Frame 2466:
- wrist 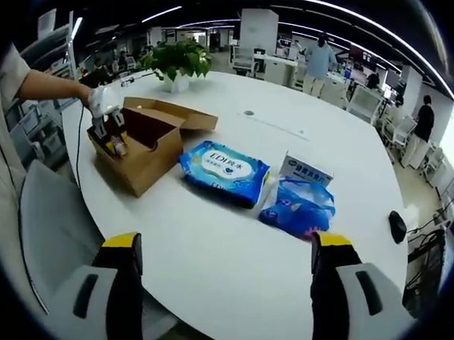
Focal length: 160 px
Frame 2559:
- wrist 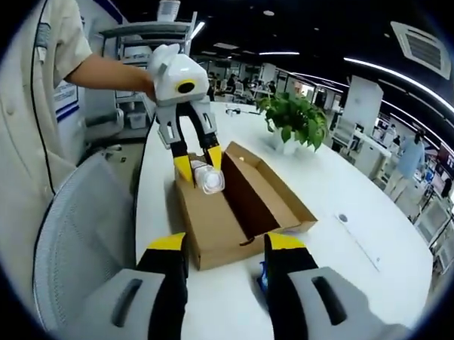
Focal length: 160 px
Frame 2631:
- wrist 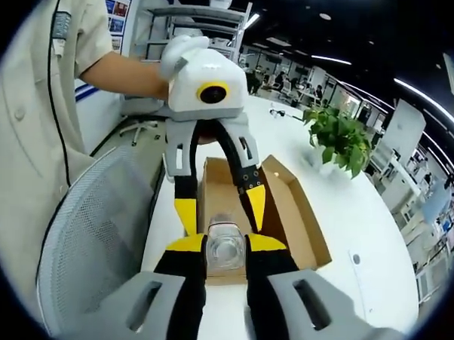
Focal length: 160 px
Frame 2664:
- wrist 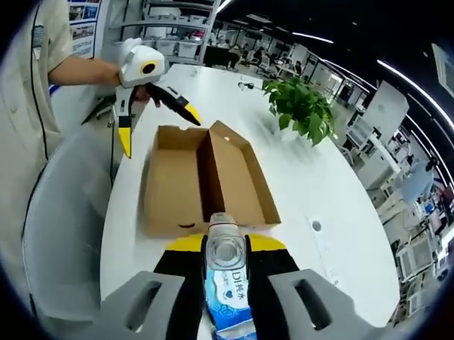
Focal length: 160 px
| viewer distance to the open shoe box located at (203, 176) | 44 cm. |
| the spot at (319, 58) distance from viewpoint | 427 cm. |
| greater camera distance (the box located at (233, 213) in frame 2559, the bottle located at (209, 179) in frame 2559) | The box. |
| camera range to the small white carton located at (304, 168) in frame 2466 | 31 cm. |
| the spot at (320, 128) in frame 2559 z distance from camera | 63 cm. |
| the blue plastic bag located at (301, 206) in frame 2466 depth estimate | 24 cm. |
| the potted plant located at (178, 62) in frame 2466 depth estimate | 61 cm. |
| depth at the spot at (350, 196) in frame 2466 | 32 cm. |
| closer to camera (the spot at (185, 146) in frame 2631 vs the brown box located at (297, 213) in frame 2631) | The spot at (185, 146) in frame 2631. |
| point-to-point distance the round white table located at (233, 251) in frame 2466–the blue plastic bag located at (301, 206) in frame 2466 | 14 cm. |
